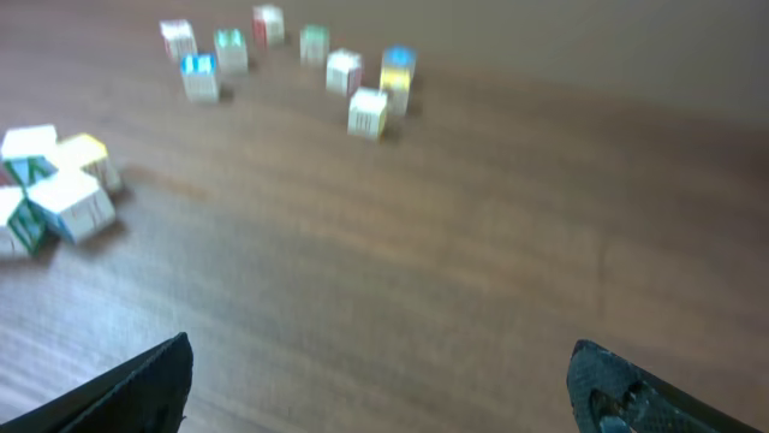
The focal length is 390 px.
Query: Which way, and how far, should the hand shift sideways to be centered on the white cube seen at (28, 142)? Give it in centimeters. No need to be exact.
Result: 25 centimeters to the left, roughly.
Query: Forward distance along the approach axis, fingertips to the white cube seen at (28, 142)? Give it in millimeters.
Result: Estimated 197 millimeters.
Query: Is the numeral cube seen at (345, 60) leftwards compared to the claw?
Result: yes
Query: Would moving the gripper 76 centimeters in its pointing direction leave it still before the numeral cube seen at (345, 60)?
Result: no
